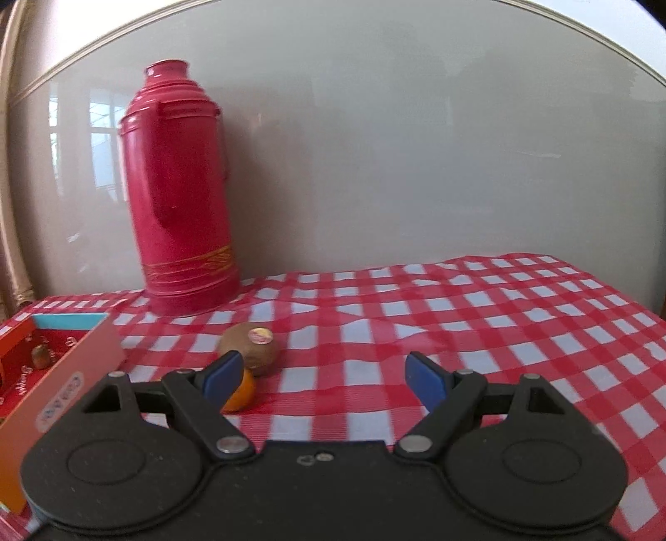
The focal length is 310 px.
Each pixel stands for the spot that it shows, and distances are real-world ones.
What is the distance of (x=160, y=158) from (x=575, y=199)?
2.364 ft

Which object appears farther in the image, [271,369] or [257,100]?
[257,100]

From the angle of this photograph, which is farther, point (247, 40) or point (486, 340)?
point (247, 40)

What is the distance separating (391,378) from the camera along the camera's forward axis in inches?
9.57

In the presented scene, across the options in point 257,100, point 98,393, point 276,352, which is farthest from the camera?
point 257,100

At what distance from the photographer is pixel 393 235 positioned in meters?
0.502

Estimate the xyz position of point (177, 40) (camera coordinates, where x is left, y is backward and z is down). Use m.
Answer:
(0.269, -0.373, -0.432)

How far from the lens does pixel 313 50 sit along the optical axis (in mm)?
394

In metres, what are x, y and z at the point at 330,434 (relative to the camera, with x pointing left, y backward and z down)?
(-0.001, -0.193, 0.103)

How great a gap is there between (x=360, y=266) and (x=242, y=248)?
0.657ft

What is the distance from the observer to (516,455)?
4.8 cm

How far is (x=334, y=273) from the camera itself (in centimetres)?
48.9

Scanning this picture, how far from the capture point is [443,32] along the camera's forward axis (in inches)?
14.68

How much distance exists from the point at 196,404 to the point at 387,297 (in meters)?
0.338

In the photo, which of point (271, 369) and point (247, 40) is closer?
point (271, 369)

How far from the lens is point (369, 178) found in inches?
18.55

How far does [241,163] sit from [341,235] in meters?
0.204

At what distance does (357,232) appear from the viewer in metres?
0.501

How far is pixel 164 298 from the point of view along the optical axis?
1.223ft

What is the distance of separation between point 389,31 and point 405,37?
0.028 m

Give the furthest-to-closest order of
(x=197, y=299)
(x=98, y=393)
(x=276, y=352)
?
1. (x=197, y=299)
2. (x=276, y=352)
3. (x=98, y=393)

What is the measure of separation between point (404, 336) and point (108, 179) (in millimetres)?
580

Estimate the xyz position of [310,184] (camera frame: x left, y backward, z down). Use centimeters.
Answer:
(2.8, -47.4, -15.7)
